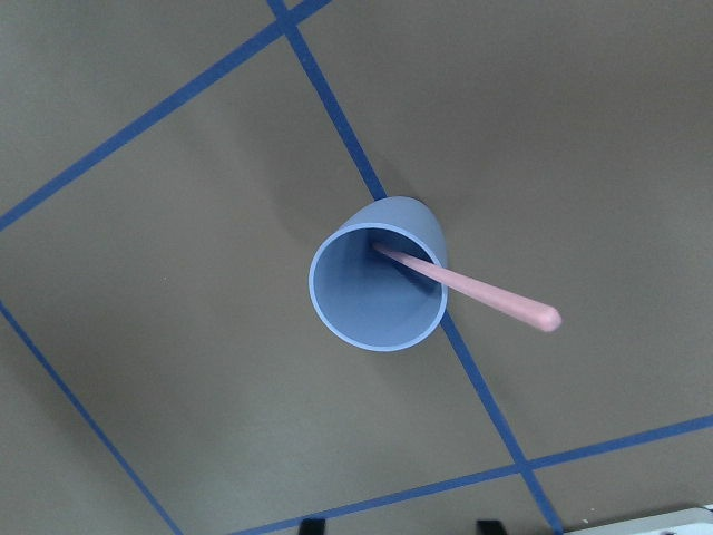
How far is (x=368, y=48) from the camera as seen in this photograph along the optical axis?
338mm

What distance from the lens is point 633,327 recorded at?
1.211 ft

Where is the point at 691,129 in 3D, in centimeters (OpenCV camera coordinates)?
(20.3, -8.3, 31.3)

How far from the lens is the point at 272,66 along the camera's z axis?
357 millimetres

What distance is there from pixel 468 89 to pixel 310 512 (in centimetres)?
42.7

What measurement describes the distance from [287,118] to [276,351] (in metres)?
0.200

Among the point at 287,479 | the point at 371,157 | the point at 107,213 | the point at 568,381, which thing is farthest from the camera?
the point at 287,479

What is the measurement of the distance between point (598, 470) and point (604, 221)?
0.707 ft

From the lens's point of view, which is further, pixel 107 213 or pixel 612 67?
pixel 107 213

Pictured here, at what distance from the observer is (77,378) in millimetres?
525

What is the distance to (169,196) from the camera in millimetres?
416

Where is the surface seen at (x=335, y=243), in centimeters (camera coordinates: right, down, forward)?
(-1.3, -1.4, 31.3)

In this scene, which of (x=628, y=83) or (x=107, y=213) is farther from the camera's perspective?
(x=107, y=213)

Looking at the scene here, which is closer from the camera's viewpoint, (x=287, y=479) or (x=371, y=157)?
(x=371, y=157)

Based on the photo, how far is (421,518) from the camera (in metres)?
0.490

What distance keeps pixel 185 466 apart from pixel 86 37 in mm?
412

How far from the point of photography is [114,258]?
1.490ft

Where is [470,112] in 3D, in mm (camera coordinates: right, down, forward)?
(74, -101, 338)

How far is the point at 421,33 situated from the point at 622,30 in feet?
0.386

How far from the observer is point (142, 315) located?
473mm

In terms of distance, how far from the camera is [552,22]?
0.308 m

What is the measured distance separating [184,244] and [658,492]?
440 millimetres

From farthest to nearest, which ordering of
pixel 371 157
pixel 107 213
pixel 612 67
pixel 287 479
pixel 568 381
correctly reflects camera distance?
1. pixel 287 479
2. pixel 107 213
3. pixel 568 381
4. pixel 371 157
5. pixel 612 67
